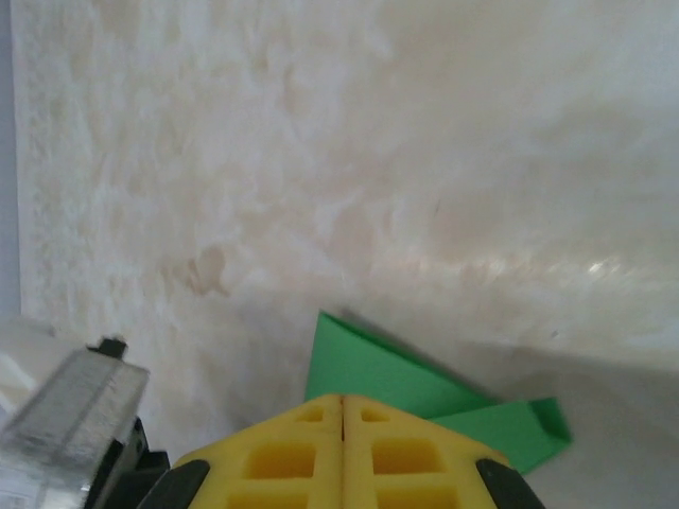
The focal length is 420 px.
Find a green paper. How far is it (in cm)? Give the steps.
Location: (354, 361)
Endpoints: (312, 354), (562, 448)
Apparent size = sqrt((562 - 312)^2 + (448 - 354)^2) = 267 px
Real size ≈ 8.8 cm
Distance from the camera = focal length * real size / apparent size = 420 * 8.8 / 267 = 13.8 cm
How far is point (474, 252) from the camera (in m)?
0.12
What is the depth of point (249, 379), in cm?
20.3
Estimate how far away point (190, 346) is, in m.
0.24
